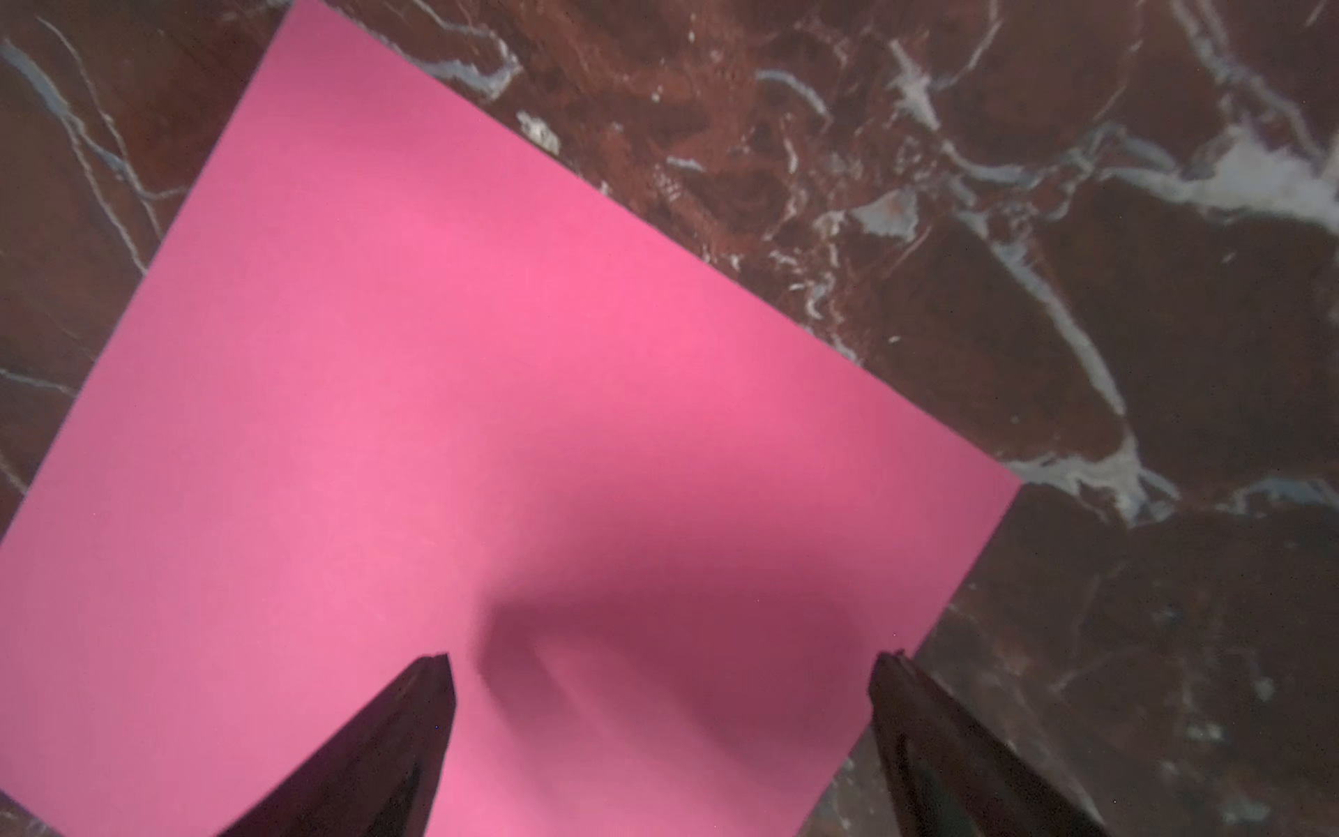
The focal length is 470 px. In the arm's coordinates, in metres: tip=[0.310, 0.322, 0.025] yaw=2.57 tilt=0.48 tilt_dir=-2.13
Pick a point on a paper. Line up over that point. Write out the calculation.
Paper: at (439, 420)
Where the gripper would land: (660, 652)
Offset right in the image ≈ -0.051 m
Offset up in the image ≈ 0.049 m
Image right, in the arm's axes = (cos(yaw), sin(yaw)) = (cos(2.57), sin(2.57)) = (-0.841, 0.541)
Image up, in the arm's axes = (-sin(yaw), cos(yaw)) = (-0.541, -0.841)
Move = offset right · image right + offset up · image up = -0.051 · (-0.841, 0.541) + 0.049 · (-0.541, -0.841) = (0.016, -0.069) m
New position = tip + move = (0.310, 0.322) + (0.016, -0.069) = (0.326, 0.253) m
Length of the move = √(0.016² + (-0.069)²) = 0.071 m
Already lined up (within 0.02 m)? 0.071 ≥ 0.02, so no
